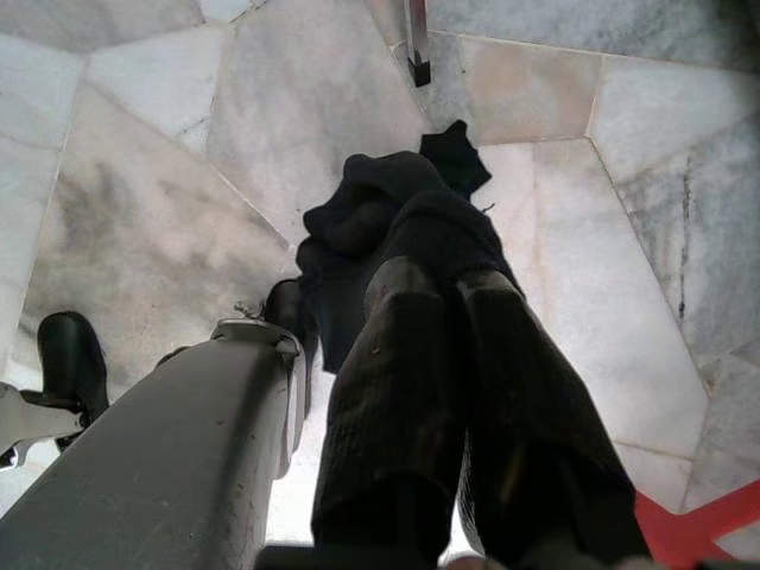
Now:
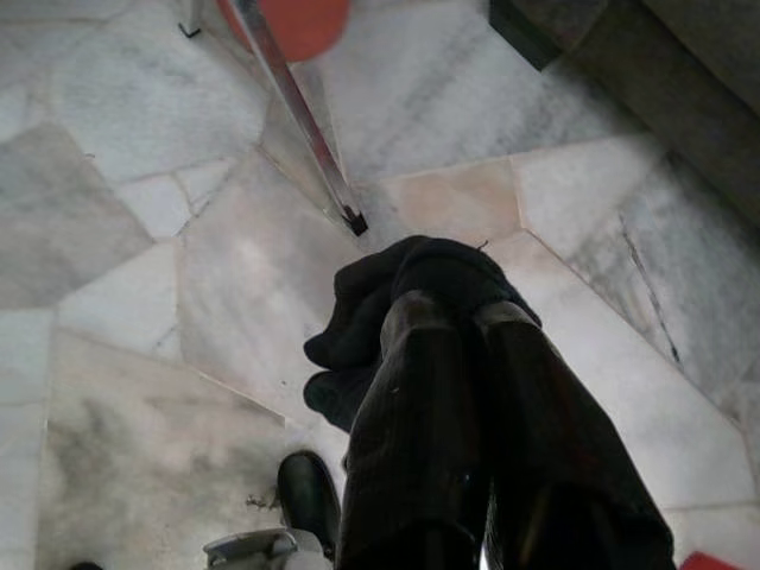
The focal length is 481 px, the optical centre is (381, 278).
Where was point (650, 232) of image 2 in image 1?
[712, 184]
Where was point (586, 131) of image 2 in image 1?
[695, 53]
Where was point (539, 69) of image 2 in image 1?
out of view
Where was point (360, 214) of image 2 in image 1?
[428, 62]
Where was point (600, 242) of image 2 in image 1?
[657, 177]
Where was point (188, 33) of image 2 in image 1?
out of view
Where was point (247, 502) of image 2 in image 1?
[235, 308]
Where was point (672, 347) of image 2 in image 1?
[682, 302]
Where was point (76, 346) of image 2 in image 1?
[101, 105]
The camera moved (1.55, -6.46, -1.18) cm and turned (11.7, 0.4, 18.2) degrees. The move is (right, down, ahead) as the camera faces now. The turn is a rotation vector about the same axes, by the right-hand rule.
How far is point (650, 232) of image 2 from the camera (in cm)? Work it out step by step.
Match in image 1: (712, 184)
Lens distortion: small
With the camera's turn undone = (712, 184) rotated by (-11.7, -0.4, -18.2) degrees = (666, 189)
Disparity in y = 189 - 232 = -43 px
Pixels from centre = 189 - 278 = -89 px
Depth = (focal length * move down - pixels from centre * move ahead) / disparity = (481 * (-6.46) - (-89) * (-1.18)) / (-43) = (-3107.26 - 105.02) / (-43) = -3212.28 / (-43) = 74.7 cm
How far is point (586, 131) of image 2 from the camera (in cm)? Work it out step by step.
Match in image 1: (695, 53)
Lens distortion: small
With the camera's turn undone = (695, 53) rotated by (-11.7, -0.4, -18.2) degrees = (600, 87)
Disparity in y = 87 - 131 = -44 px
Pixels from centre = 87 - 278 = -191 px
Depth = (focal length * move down - pixels from centre * move ahead) / disparity = (481 * (-6.46) - (-191) * (-1.18)) / (-44) = (-3107.26 - 225.38) / (-44) = -3332.64 / (-44) = 75.7 cm
